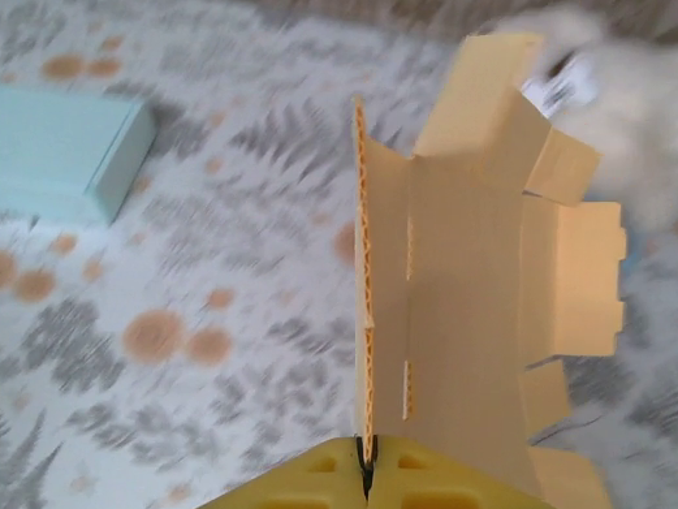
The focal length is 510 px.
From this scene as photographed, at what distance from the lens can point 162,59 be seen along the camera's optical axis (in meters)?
0.534

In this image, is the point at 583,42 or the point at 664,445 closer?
the point at 664,445

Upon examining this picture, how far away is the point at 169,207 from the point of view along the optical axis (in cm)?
43.2

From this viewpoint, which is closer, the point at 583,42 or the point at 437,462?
the point at 437,462

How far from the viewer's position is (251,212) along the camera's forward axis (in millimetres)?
428

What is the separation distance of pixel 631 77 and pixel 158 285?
375 millimetres

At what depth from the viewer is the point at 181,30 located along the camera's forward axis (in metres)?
0.559

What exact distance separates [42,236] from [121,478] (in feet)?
0.692

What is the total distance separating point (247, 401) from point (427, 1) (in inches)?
17.91

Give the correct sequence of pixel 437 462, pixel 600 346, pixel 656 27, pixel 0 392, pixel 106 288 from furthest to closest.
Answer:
pixel 656 27, pixel 106 288, pixel 0 392, pixel 600 346, pixel 437 462

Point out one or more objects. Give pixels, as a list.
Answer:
- orange cardboard blank [486, 259]

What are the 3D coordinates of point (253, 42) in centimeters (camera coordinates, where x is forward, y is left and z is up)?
(54.8, 9.1, 22.5)

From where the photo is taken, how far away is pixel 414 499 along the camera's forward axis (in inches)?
2.72

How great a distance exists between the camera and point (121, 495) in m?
0.314

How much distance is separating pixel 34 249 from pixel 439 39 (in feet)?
1.457

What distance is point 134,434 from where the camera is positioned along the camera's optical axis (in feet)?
1.095

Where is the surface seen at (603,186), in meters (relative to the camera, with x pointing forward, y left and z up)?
(0.377, -0.200, 0.051)

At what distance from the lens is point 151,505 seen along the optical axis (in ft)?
1.018
